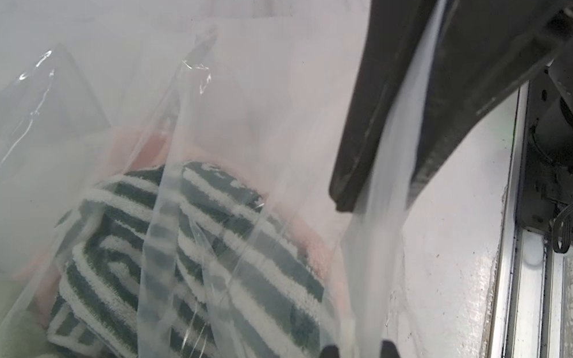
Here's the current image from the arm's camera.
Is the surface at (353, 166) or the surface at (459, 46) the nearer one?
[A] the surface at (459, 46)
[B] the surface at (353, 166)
A
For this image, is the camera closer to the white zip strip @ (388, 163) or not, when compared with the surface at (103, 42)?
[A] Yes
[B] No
A
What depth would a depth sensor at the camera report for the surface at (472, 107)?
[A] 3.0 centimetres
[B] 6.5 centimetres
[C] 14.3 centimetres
B
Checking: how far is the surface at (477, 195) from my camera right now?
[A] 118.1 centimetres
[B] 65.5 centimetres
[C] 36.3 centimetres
C
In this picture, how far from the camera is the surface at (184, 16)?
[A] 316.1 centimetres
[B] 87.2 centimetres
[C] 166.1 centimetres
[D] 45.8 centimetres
D
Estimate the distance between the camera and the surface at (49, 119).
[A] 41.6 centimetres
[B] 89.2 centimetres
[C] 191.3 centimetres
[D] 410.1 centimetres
A
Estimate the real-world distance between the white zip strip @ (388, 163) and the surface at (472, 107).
1.8 centimetres
